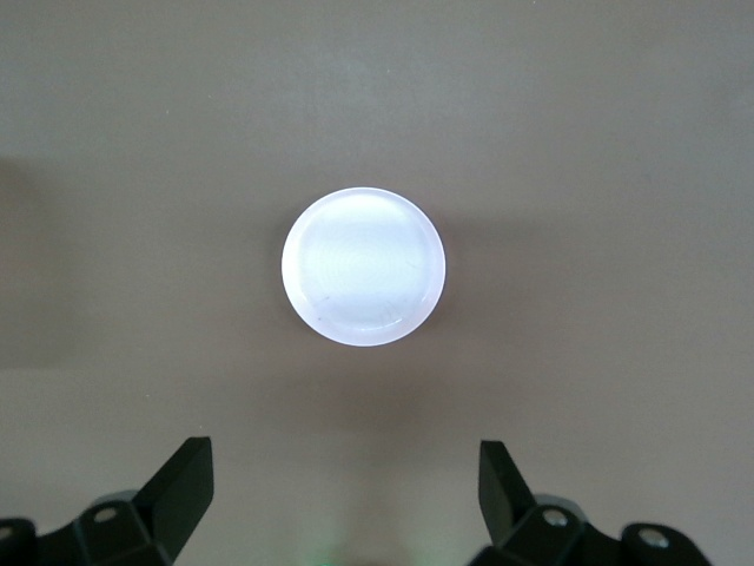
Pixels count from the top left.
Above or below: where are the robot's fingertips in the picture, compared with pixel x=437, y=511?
above
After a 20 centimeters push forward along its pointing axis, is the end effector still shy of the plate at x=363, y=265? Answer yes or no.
yes
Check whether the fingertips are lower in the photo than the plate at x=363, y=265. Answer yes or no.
yes
